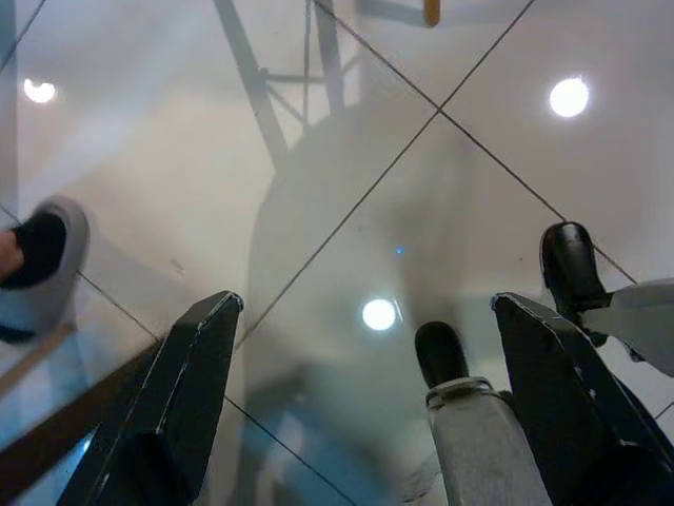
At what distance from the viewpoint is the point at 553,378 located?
0.278ft

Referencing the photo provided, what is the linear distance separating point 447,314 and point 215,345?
0.64m

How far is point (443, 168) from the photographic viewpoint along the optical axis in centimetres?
66.5

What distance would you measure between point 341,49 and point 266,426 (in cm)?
63.2

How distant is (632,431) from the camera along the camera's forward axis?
0.07m

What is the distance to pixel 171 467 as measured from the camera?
0.07 meters

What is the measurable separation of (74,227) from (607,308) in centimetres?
81.0

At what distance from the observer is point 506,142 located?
2.135ft

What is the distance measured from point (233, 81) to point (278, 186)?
0.18 metres

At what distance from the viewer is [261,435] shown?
2.439 ft

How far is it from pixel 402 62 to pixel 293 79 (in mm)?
173

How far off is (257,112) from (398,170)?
0.25 meters

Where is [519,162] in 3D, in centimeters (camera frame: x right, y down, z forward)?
(27.4, -13.5, 65.3)

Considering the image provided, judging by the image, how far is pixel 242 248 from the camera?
0.71 metres

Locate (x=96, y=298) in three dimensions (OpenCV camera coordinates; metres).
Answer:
(-0.422, 0.082, 0.747)

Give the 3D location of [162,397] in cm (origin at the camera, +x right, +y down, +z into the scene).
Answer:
(-2.9, 2.4, 7.0)

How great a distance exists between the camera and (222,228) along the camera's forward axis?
717 mm

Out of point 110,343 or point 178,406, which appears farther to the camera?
point 110,343

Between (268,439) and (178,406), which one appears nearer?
(178,406)

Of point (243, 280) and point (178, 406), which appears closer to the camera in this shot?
point (178, 406)

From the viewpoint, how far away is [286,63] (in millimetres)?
682
